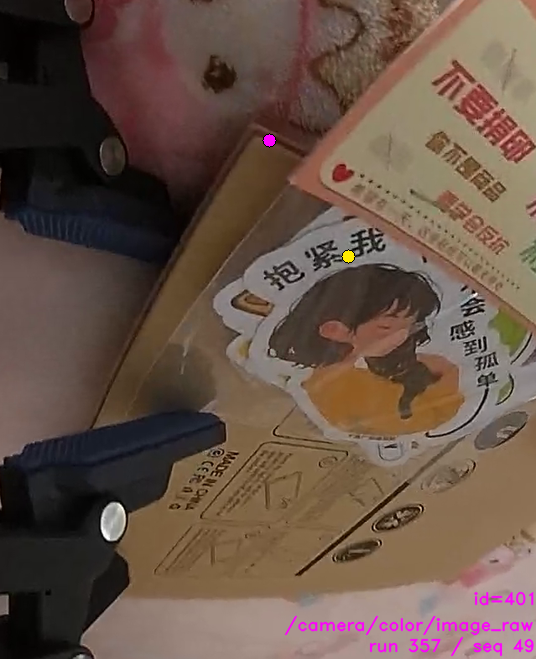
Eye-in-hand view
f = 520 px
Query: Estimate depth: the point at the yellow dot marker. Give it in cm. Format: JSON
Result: {"value_cm": 9.5}
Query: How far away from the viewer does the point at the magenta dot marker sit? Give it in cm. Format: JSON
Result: {"value_cm": 8.0}
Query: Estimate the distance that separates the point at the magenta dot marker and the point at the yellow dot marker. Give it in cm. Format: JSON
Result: {"value_cm": 2.7}
